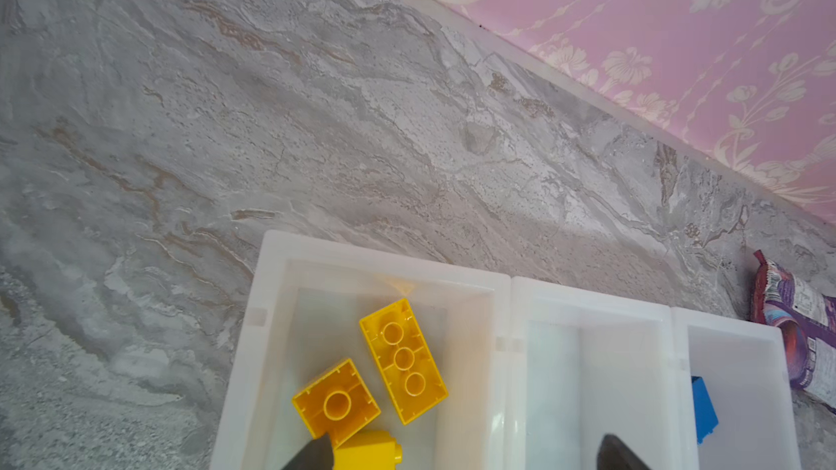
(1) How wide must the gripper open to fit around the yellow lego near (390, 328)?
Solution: 3.2 cm.
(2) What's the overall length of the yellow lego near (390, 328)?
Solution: 6.4 cm.
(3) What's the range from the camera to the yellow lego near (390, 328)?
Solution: 21.1 cm.
